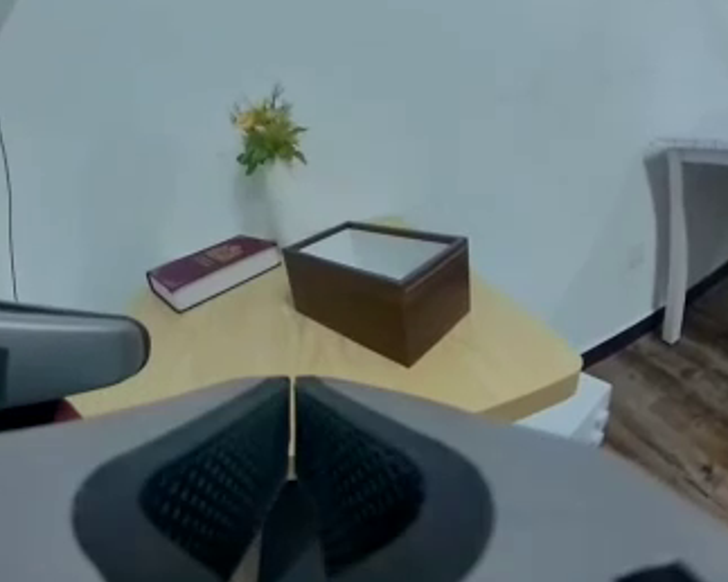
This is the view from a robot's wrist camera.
Query: Can you tell how far the box seen at (379, 287) is from the camera?
Result: 13.0 inches
Query: Q: distance between pixel (303, 312) and the box seen at (379, 287)?
Result: 6.6 inches
Query: When you look at this picture and think about how far things are from the camera, which would you say is nearer, pixel (246, 373) or pixel (260, 152)?
Result: pixel (246, 373)
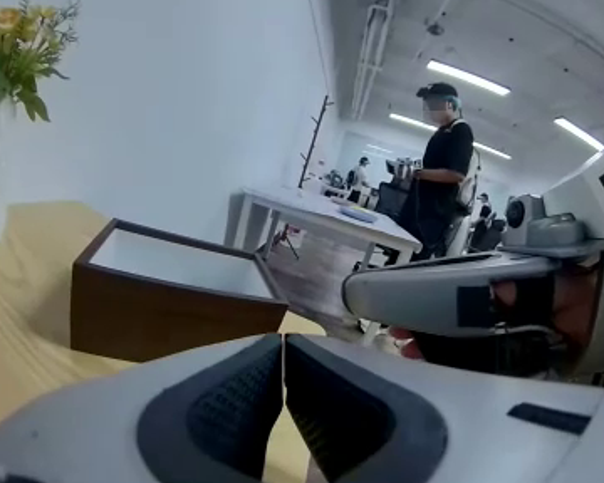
Query: Can you tell how far pixel (145, 316) is from the camera?
Result: 7.6 inches
Query: Q: distance between pixel (71, 140) and the box seen at (173, 297)?
Result: 18.5 inches
Query: When you look at this picture and think about how far things are from the camera, which would you say is nearer, pixel (319, 36) or the box seen at (173, 297)?
Result: the box seen at (173, 297)
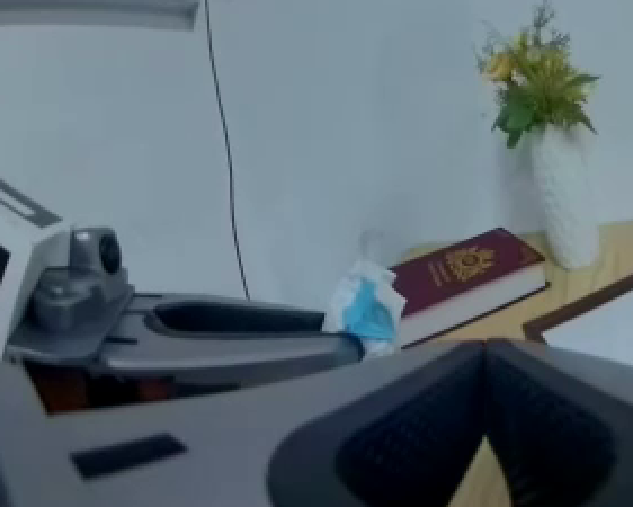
Query: Can you tell how far the packet seen at (366, 309) is from the camera?
Result: 6.2 inches
Query: Q: distance between the packet seen at (366, 309) and pixel (397, 285)?
Result: 12.4 inches
Query: When you look at this picture and think about how far things are from the camera, which would you say is nearer, pixel (411, 165) or pixel (609, 194)?
Result: pixel (609, 194)
